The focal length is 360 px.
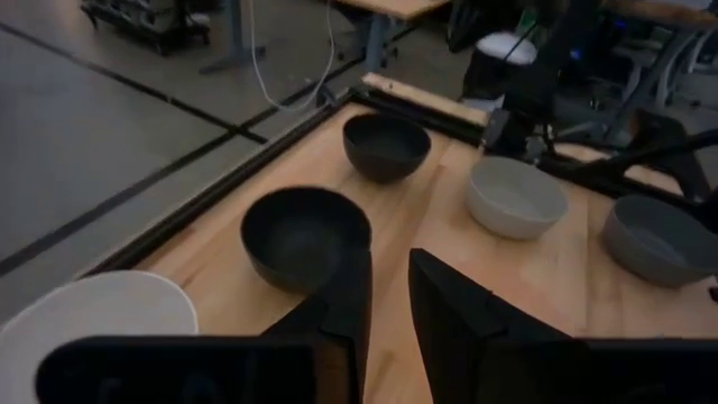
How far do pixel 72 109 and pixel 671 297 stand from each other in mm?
2976

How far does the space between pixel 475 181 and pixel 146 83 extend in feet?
9.23

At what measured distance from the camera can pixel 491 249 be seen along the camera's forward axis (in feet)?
1.80

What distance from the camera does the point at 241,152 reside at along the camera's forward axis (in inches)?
87.38

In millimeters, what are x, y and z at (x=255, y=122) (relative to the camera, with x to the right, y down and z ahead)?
(-730, -568, 2487)

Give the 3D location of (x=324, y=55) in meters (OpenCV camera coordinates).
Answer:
(-0.363, -1.478, 3.567)

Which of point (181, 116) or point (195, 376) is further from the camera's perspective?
point (181, 116)

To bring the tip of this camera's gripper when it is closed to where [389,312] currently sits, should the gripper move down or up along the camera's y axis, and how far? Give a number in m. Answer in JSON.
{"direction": "down", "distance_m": 0.110}

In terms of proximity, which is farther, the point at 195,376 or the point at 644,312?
the point at 644,312

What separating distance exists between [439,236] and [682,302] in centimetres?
37.1

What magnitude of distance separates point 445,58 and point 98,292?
420.6cm

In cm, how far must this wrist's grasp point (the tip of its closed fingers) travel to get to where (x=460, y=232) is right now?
47.9

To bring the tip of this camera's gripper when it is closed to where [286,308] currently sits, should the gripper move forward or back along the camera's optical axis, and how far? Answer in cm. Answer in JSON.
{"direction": "forward", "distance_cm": 31.1}

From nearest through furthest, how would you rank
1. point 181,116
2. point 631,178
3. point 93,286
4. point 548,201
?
point 93,286
point 548,201
point 631,178
point 181,116

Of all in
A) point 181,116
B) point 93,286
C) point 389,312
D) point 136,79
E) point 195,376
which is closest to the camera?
point 195,376

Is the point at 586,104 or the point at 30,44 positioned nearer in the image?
the point at 586,104

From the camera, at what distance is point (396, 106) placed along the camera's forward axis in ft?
2.79

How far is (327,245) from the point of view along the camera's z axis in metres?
0.47

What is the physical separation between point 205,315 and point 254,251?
0.09 meters

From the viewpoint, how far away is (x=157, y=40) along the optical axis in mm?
3016

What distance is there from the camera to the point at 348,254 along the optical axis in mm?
453

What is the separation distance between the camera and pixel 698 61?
3793mm

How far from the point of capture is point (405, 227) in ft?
1.82

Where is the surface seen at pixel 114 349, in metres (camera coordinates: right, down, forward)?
(-0.023, 0.014, 0.034)

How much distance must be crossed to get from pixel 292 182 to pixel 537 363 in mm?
564

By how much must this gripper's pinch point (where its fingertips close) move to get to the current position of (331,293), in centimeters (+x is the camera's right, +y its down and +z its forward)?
(-1.6, -0.1, -3.5)

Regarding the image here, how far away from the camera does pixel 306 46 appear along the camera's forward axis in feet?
12.04
